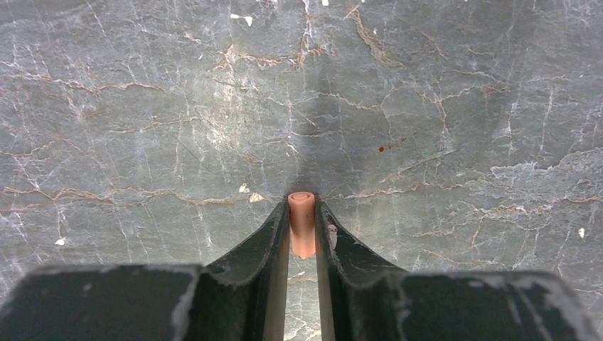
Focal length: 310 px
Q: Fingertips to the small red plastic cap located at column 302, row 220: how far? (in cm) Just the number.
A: 0.6
